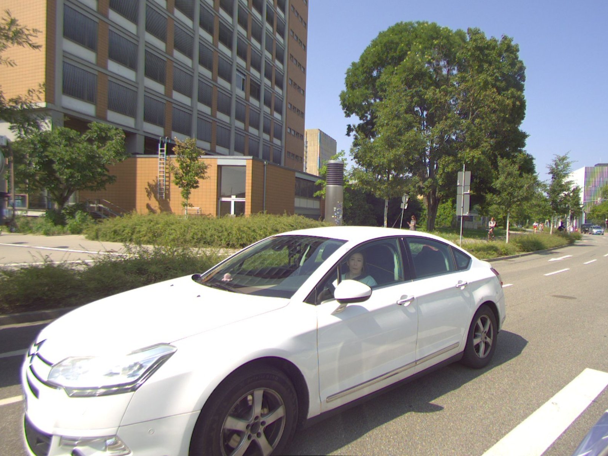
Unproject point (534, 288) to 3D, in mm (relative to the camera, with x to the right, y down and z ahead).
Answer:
(5447, 1392, 8794)

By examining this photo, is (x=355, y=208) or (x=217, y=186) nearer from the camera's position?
(x=217, y=186)

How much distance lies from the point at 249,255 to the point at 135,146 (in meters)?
30.5

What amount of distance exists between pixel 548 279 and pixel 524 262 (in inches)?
206

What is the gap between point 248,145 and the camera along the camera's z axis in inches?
1857

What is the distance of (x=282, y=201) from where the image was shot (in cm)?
2839

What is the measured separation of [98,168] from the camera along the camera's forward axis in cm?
2215

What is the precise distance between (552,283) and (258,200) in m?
18.6

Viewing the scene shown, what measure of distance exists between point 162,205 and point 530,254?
75.0ft

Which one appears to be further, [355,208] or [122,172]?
[355,208]

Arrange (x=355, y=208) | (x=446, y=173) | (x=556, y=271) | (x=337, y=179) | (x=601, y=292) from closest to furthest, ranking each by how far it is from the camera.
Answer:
(x=601, y=292) → (x=556, y=271) → (x=337, y=179) → (x=446, y=173) → (x=355, y=208)

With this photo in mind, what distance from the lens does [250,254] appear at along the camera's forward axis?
390 cm

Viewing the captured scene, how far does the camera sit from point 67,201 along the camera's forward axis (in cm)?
2874

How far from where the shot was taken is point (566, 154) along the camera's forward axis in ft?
92.2

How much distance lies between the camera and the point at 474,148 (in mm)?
31278

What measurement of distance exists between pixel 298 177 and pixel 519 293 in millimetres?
24058

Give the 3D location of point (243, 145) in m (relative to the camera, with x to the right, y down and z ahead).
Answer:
(-7.37, -9.75, 46.30)

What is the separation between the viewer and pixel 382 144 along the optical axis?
1256 cm

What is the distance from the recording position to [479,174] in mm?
33113

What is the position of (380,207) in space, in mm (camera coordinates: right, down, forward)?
(8765, -2260, 43017)

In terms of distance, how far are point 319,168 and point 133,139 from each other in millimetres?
16466

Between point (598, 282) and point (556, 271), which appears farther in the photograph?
point (556, 271)

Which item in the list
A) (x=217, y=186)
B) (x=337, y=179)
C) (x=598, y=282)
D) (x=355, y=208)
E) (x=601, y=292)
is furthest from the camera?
(x=355, y=208)
